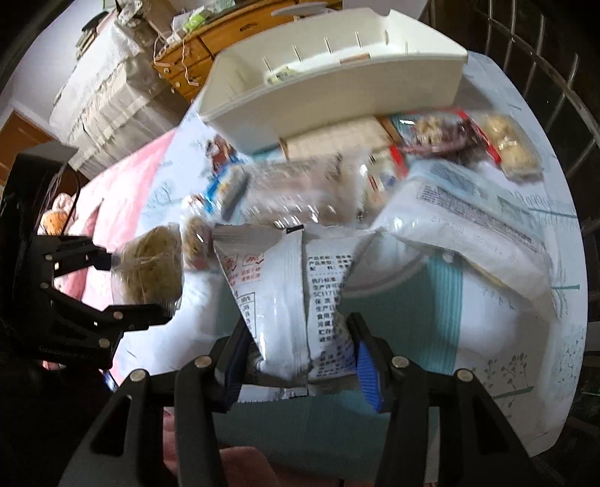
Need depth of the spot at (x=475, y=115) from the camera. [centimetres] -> 18.3 centimetres.
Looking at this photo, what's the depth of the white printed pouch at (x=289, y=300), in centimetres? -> 8.9 centimetres.
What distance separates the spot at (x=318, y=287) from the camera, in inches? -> 3.6 inches.
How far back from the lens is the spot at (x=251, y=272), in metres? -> 0.099 metres.
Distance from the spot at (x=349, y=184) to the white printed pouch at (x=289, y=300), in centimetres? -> 11.1 centimetres.
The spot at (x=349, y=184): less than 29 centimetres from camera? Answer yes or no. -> Yes.
